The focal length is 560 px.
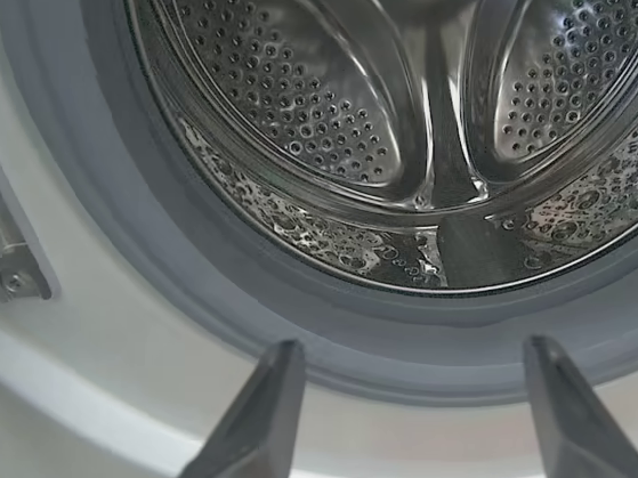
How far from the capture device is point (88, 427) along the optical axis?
10.51 inches

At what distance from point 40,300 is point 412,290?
173mm

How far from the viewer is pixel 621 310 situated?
0.801ft

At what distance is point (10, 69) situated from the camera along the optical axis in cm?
19.0

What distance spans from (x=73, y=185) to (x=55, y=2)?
6.2cm

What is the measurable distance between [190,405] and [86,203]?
116mm

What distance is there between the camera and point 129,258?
0.229 metres

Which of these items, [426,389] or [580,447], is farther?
[426,389]

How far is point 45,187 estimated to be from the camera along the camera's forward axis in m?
0.216

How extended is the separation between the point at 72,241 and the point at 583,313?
0.744 ft

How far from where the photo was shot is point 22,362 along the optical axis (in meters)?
0.254

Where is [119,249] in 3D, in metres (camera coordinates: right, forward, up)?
(-0.075, 0.227, -0.005)

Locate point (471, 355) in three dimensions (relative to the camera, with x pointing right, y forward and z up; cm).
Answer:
(7.5, 26.2, -5.7)

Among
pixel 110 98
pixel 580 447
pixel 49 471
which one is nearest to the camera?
pixel 580 447

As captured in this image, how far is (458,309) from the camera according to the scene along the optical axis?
28.5 cm

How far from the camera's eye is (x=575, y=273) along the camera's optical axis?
27.5cm

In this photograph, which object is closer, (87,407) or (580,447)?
(580,447)
